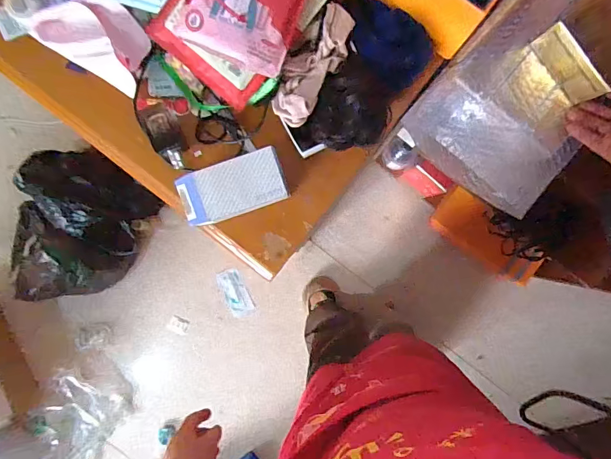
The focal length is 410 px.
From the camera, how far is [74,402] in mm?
1129

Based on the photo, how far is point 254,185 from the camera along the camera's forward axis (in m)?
0.483

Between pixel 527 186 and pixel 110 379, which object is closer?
pixel 527 186

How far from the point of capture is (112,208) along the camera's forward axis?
3.482 ft

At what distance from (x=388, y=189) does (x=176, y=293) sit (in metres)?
0.677

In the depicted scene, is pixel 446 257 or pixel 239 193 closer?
pixel 239 193

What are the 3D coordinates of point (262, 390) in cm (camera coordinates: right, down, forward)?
(-12.5, 47.4, 119.8)

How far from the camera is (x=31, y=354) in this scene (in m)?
1.193

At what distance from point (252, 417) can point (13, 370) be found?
0.690 metres

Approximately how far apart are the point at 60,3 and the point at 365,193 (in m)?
0.826

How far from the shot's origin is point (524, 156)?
481mm

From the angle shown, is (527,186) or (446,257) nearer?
(527,186)

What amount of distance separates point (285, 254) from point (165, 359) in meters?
0.862

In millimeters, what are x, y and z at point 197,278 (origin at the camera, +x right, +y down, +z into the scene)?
(-303, 139, 1170)

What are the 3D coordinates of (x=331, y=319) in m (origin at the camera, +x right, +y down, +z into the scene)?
(0.075, 0.254, 1.149)

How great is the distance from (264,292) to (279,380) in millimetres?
262

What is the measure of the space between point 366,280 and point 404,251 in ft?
0.459

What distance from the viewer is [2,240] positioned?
130.6 centimetres

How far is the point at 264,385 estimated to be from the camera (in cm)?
120.0

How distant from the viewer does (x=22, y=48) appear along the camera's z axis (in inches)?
20.32

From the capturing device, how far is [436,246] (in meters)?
1.149
